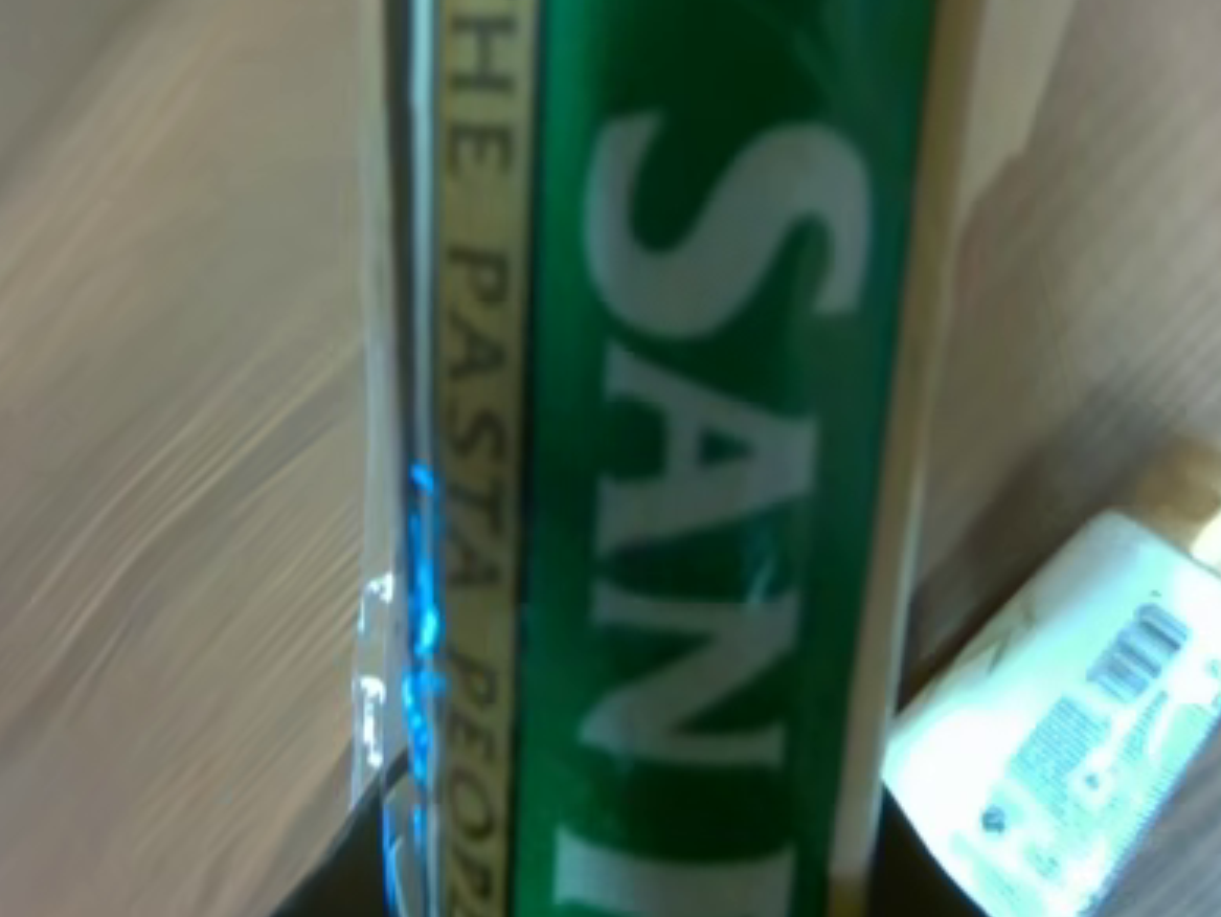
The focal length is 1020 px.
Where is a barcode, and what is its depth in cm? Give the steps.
Pixel: (1147, 645)
Endpoints: (1108, 692), (1170, 616)
Size in pixels = √((1170 - 1108)² + (692 - 616)²) = 98 px
Real size ≈ 2.4 cm
Depth = focal length × real size / size in pixels = 1020 × 2.4 / 98 = 25.0 cm
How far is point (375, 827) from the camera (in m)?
0.065
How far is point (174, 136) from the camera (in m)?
0.379
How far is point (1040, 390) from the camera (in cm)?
29.7
